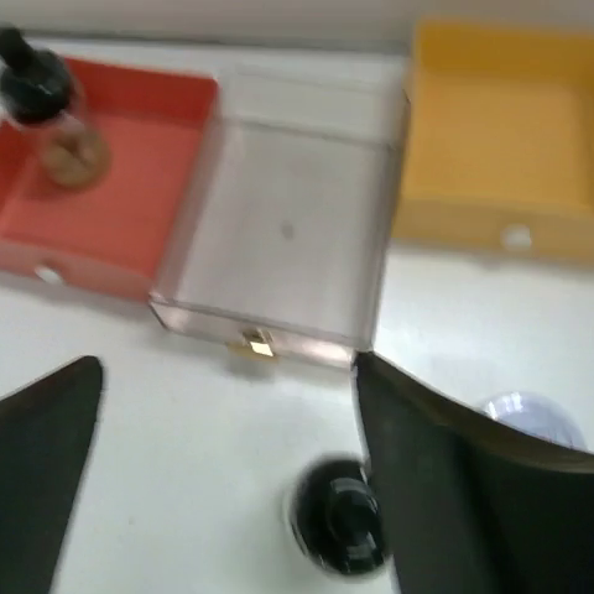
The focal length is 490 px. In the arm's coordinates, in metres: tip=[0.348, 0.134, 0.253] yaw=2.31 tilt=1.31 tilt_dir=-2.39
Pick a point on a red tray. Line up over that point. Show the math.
Red tray: pixel (98, 238)
Spot straight below the gripper: (260, 458)
Error right in the image ~ -0.138 m
Error up in the image ~ 0.185 m
Image right, in the arm's axes = (cos(yaw), sin(yaw)) = (cos(2.31), sin(2.31)) = (-0.674, 0.739)
Image up, in the arm's axes = (-sin(yaw), cos(yaw)) = (-0.739, -0.674)
Move = error right * image right + error up * image up = -0.138 * (-0.674, 0.739) + 0.185 * (-0.739, -0.674) = (-0.044, -0.227) m
New position = tip + move = (0.348, 0.134) + (-0.044, -0.227) = (0.304, -0.093) m
Length of the move = sqrt((-0.044)**2 + (-0.227)**2) = 0.231 m
Lined up before moving (within 0.02 m)? 0.231 >= 0.02, so no
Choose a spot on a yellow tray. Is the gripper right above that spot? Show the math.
Yellow tray: pixel (521, 151)
Spot straight below the gripper: (260, 458)
Error right in the image ~ 0.243 m
Error up in the image ~ 0.260 m
Image right, in the arm's axes = (cos(yaw), sin(yaw)) = (cos(2.31), sin(2.31)) = (-0.674, 0.739)
Image up, in the arm's axes = (-sin(yaw), cos(yaw)) = (-0.739, -0.674)
Move = error right * image right + error up * image up = 0.243 * (-0.674, 0.739) + 0.260 * (-0.739, -0.674) = (-0.356, 0.004) m
New position = tip + move = (0.348, 0.134) + (-0.356, 0.004) = (-0.008, 0.138) m
Length of the move = sqrt((-0.356)**2 + 0.004**2) = 0.356 m
Lined up (within 0.02 m)? 0.356 >= 0.02, so no
